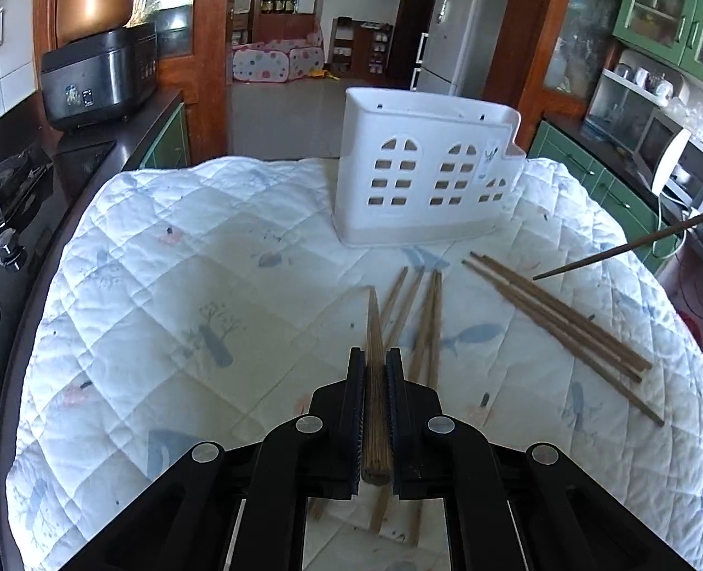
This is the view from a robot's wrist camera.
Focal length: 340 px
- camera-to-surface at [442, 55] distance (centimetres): 170
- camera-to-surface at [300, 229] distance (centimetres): 34
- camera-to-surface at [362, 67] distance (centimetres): 366
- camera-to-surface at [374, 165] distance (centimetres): 27
